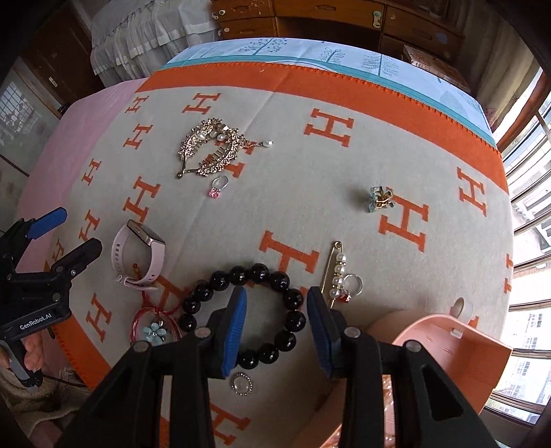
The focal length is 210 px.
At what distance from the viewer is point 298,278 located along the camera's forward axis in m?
0.15

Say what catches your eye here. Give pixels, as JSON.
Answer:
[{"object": "black round-bead bracelet", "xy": [246, 312]}]

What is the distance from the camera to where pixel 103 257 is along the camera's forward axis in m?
0.18

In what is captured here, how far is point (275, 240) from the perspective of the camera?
16.3 cm

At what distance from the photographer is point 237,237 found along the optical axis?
0.549 ft

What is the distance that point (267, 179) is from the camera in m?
0.18

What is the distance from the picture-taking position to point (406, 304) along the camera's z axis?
13.6cm

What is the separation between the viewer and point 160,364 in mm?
62

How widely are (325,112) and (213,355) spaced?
23.2 cm

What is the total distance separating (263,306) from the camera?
5.91 inches

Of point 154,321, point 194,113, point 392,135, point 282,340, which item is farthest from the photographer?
point 194,113

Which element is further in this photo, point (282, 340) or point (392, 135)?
point (392, 135)

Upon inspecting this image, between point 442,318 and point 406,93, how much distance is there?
0.917 ft

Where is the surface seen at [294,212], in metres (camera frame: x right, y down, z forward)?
(0.015, -0.020, 0.167)

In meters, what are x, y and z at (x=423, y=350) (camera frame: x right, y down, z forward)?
(0.058, 0.044, 0.059)

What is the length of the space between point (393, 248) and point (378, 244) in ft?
0.04

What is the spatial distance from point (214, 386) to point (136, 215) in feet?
0.60

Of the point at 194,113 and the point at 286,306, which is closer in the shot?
the point at 286,306
